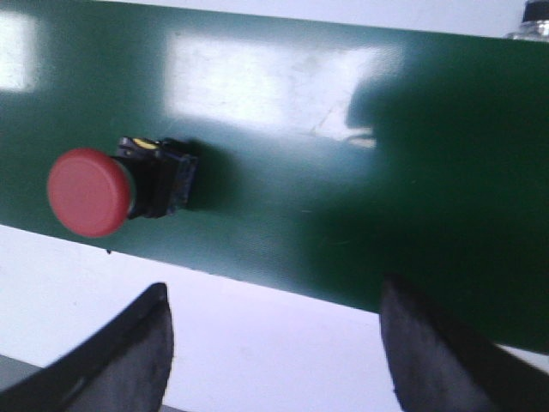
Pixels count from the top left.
The spot at (128, 288) has a depth from the camera of 36 centimetres.
In this image, the depth of the spot at (256, 353) is roughly 33 centimetres.
In this image, the depth of the spot at (439, 332) is roughly 8 centimetres.
